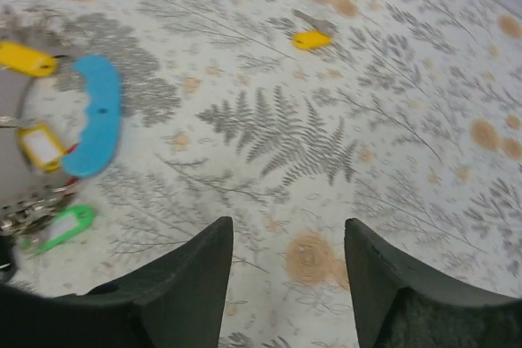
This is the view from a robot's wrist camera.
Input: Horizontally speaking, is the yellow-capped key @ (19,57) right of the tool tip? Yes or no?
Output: No.
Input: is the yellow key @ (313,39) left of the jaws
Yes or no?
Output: No.
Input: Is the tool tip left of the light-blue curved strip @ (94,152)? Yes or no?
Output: No.
